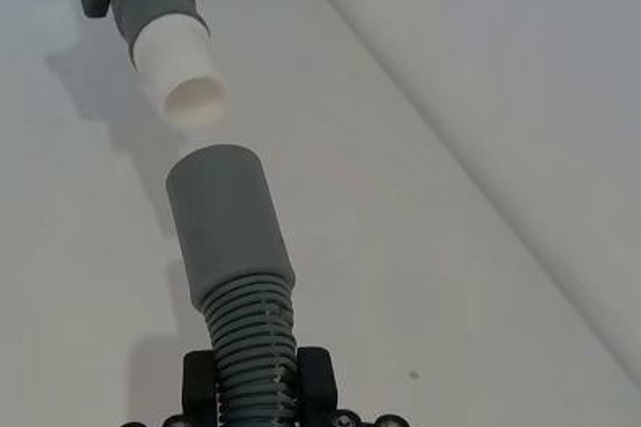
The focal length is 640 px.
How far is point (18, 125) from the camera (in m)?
0.347
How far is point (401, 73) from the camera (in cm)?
47.1
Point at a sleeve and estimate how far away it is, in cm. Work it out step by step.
Position in the image: (228, 226)
Endpoints: (179, 236), (275, 212)
Span in the image = √((275 - 179)² + (236 - 212)²) = 99 px
Physical span ≈ 2.6 cm
Distance = focal length · physical span / span in the image = 640 · 2.6 / 99 = 16.8 cm
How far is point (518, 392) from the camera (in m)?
0.336
